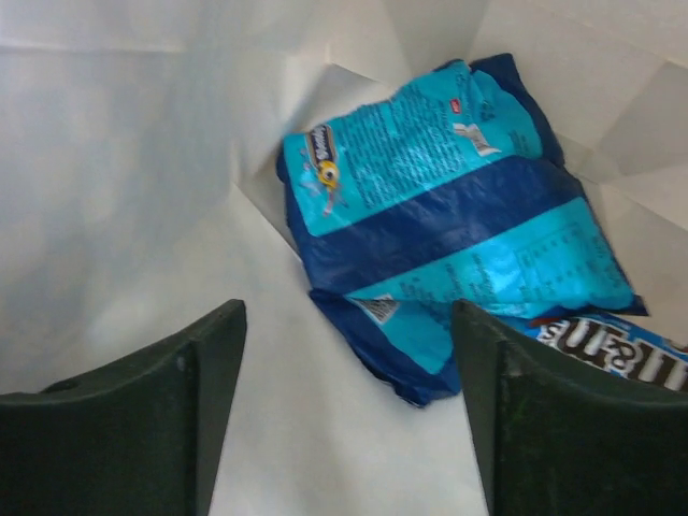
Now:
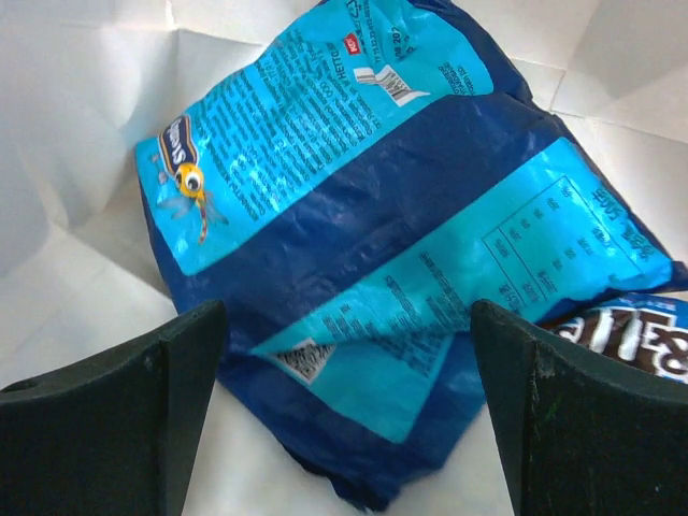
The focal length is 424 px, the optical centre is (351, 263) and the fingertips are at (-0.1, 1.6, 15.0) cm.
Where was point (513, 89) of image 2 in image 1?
[554, 158]
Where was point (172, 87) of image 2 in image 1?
[312, 102]
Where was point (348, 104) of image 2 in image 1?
[447, 147]
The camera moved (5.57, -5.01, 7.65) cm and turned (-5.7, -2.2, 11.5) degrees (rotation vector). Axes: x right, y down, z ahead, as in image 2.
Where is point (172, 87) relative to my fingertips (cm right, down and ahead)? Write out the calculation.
In image 1: (312, 102)
Lens distortion: small
With the camera's turn undone = (312, 102) rotated by (5.7, 2.2, -11.5) degrees = (290, 63)
Parallax in x = 290 - 172 = 118 px
Pixels from centre = 290 - 351 = -61 px
Depth = (focal length · move right - pixels from centre · move ahead) / parallax = (424 · 5.57 - (-61) · 7.65) / 118 = (2361.68 - (-466.65)) / 118 = 2828.33 / 118 = 24.0 cm
Right of the camera ≈ -10.2 cm
Down from the camera ≈ -10.1 cm
Offset = (right, down, depth) - fingertips = (-10.2, -10.1, 24.0) - (-0.1, 1.6, 15.0) = (-10.1, -11.7, 9.0) cm
Between the fingers? no
